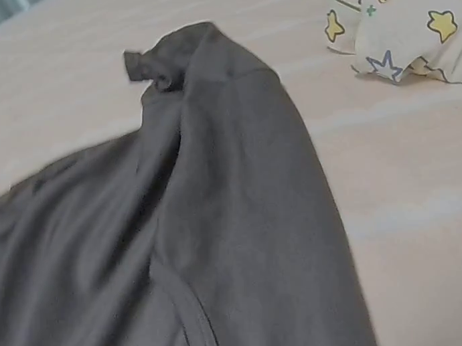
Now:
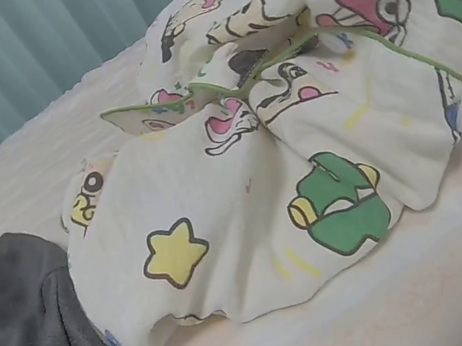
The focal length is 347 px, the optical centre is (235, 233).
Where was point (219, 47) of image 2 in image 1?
out of view
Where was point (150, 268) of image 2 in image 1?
[431, 25]
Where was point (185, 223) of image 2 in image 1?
[449, 13]
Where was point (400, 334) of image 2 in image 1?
out of view
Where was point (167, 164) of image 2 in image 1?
out of view
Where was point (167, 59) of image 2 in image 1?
out of view
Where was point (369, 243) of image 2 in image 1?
out of view
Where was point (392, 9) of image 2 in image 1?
out of view
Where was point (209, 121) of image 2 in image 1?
out of view
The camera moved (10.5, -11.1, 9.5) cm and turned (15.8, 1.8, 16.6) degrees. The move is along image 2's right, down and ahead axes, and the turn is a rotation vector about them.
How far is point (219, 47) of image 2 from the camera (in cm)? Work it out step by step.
Match in image 1: out of view, so can't triangulate
Depth ≈ 16.4 cm
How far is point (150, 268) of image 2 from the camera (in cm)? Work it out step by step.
Match in image 1: (431, 25)
Lens distortion: too large to triangulate
Depth ≈ 11.1 cm
